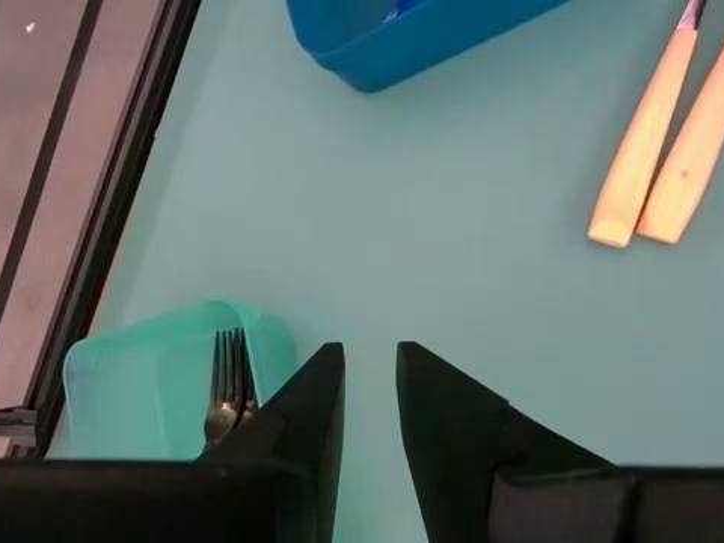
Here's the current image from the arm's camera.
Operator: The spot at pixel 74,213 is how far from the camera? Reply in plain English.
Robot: Along the camera's viewing axis, the spot at pixel 74,213 is 143.4 cm out.
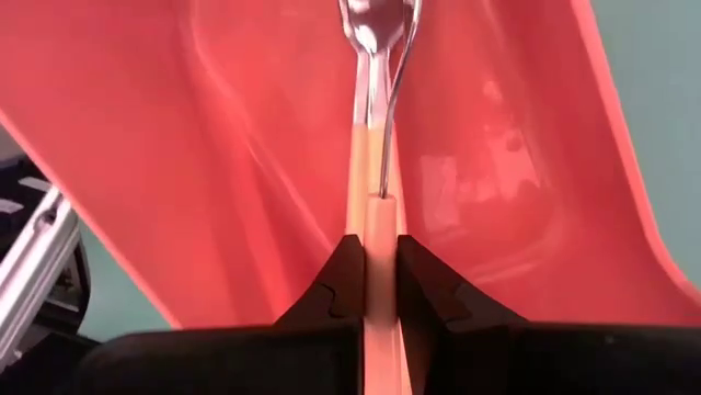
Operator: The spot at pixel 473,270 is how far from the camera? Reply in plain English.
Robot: Along the camera's viewing axis, the spot at pixel 473,270 is 16.4 cm out.
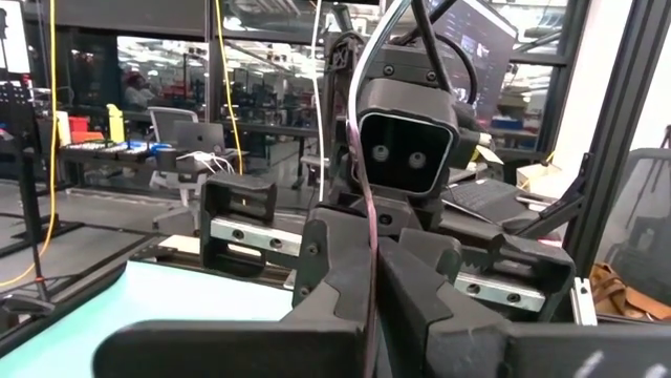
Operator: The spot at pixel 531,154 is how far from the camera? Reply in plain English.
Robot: Along the camera's viewing axis, the spot at pixel 531,154 is 322.4 cm out.
